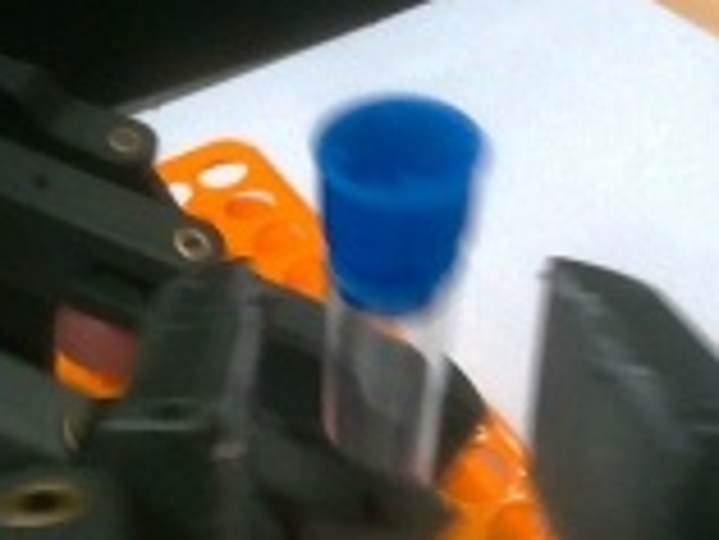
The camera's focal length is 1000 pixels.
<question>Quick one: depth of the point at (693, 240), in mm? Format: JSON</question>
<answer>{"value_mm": 391}</answer>
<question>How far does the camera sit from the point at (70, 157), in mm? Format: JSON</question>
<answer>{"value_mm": 156}</answer>
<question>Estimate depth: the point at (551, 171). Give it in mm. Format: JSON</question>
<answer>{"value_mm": 429}</answer>
